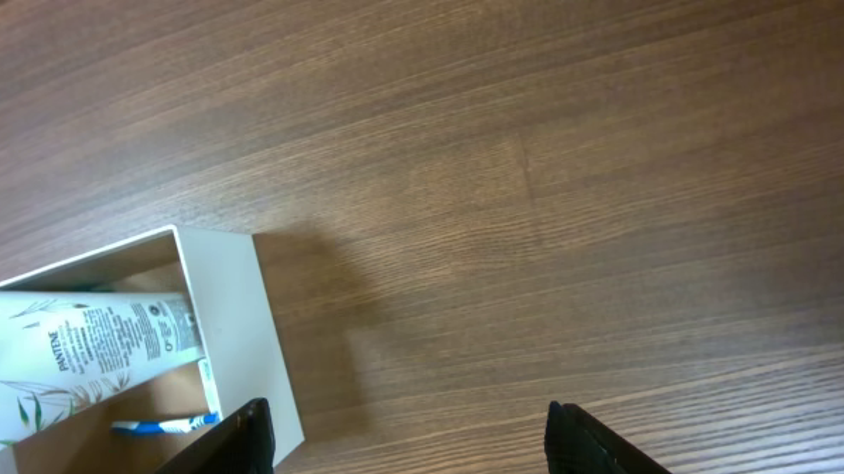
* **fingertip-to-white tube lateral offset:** left by 18.6 cm
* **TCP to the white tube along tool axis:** 12.4 cm
